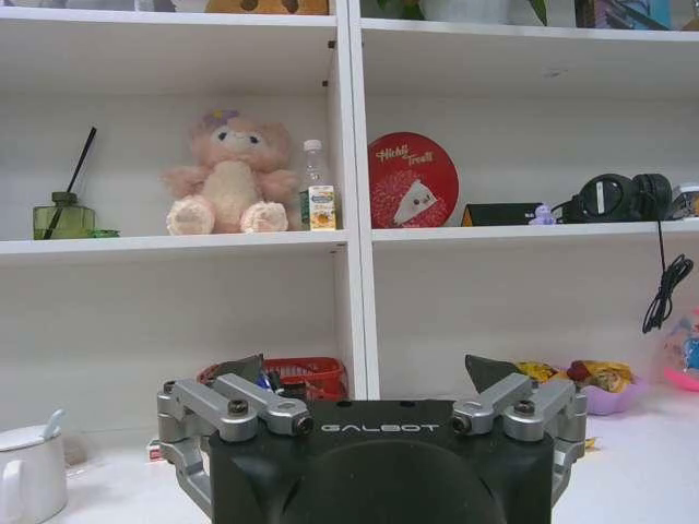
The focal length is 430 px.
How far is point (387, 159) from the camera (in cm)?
82.7
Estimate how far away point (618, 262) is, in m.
0.955
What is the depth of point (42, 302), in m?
0.800
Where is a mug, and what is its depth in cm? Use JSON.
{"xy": [33, 466], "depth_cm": 47.9}
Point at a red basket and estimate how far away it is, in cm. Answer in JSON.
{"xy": [319, 384], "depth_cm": 69.5}
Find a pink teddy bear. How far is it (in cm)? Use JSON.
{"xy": [238, 190], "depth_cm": 73.8}
